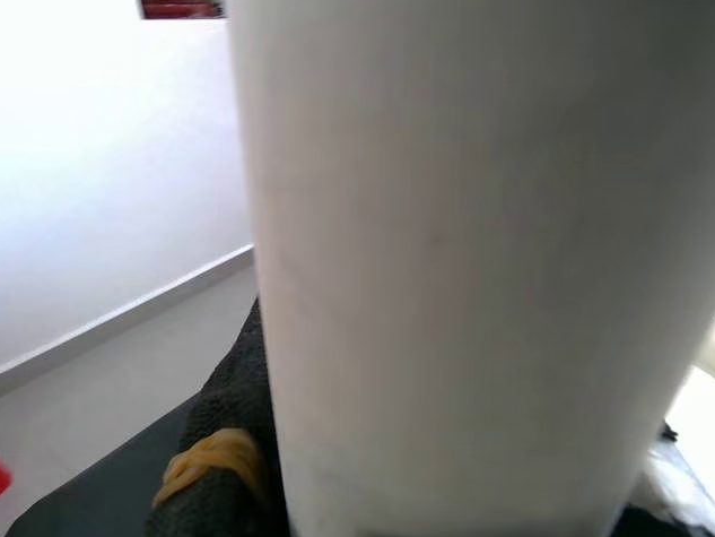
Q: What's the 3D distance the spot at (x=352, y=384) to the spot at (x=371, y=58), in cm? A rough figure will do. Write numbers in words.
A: Three centimetres
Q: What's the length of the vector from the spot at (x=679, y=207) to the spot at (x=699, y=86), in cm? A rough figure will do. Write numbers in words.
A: One centimetre
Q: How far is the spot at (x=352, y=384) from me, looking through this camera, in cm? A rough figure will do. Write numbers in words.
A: Five centimetres
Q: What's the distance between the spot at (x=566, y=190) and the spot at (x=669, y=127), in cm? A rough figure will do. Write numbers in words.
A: One centimetre
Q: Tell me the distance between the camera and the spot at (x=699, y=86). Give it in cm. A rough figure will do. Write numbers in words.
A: Four centimetres
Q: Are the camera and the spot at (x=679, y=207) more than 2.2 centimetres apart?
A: Yes
